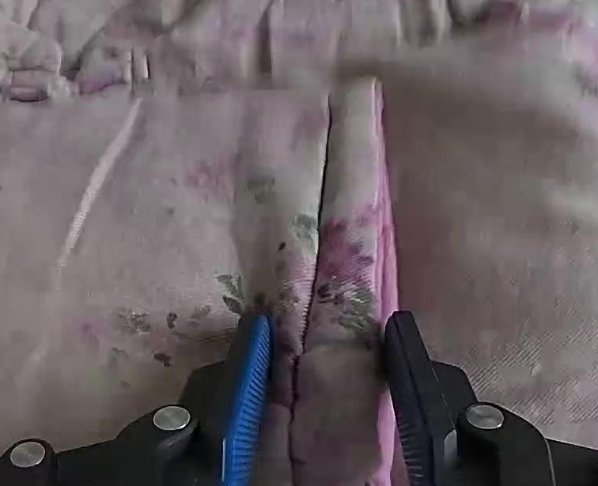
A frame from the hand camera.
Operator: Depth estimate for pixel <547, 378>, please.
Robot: 11.3 centimetres.
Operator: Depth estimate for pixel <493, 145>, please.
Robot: 14.5 centimetres.
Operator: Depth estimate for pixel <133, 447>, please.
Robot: 7.3 centimetres.
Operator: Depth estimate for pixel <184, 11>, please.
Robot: 23.2 centimetres.
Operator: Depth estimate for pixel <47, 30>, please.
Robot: 24.0 centimetres.
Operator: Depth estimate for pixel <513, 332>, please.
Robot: 11.9 centimetres.
